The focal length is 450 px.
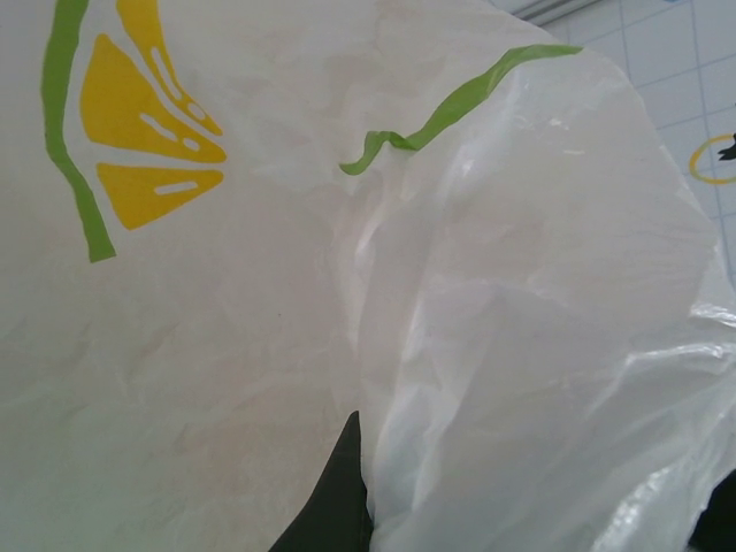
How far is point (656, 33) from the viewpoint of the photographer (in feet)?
2.11

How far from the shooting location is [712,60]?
61.0 cm

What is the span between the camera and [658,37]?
0.64m

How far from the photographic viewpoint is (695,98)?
625 millimetres

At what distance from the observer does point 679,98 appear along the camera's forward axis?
636 millimetres

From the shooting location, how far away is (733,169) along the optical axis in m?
0.61

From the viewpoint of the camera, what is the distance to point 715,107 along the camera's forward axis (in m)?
0.61

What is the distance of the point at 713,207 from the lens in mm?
624

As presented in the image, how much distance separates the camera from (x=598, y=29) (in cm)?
68.4
